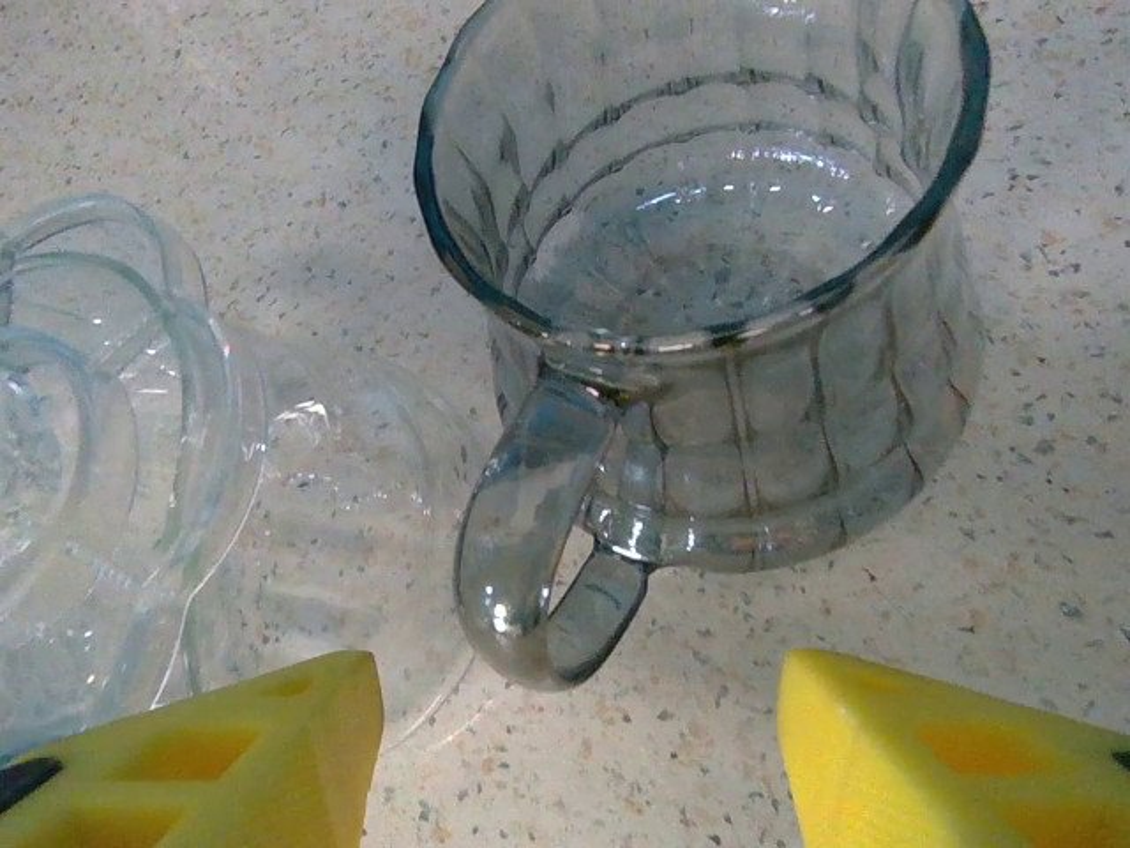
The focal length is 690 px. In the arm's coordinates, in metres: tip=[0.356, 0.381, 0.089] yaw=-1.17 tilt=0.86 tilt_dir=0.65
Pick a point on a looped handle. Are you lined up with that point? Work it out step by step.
Looped handle: pixel (521, 516)
Spot straight below the gripper: (666, 692)
Gap right in the picture ≈ -0.006 m
Gap up in the picture ≈ 0.022 m
Picture right, in the arm's axes = (cos(yaw), sin(yaw)) = (cos(-1.17), sin(-1.17)) = (0.390, -0.921)
Picture up, in the arm's axes = (-sin(yaw), cos(yaw)) = (0.921, 0.390)
Move = gap right · picture right + gap up · picture up = -0.006 · (0.390, -0.921) + 0.022 · (0.921, 0.390) = (0.018, 0.014) m
Goal = tip + move = (0.356, 0.381) + (0.018, 0.014) = (0.374, 0.395) m
Distance to move = √(0.018² + 0.014²) = 0.023 m
Lined up (within 0.02 m)? 0.023 ≥ 0.02, so no
